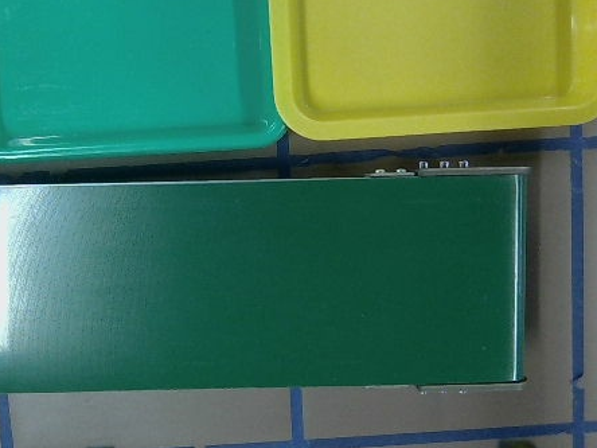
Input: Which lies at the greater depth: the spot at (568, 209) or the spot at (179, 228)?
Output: The spot at (568, 209).
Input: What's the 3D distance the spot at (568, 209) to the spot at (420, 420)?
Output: 8.4 inches.
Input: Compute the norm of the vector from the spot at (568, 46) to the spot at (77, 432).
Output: 20.1 inches.
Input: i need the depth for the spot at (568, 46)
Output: 20.2 inches.
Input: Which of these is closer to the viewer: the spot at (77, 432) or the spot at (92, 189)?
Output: The spot at (92, 189).
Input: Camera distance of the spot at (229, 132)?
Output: 19.2 inches.
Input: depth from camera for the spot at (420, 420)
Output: 21.1 inches.
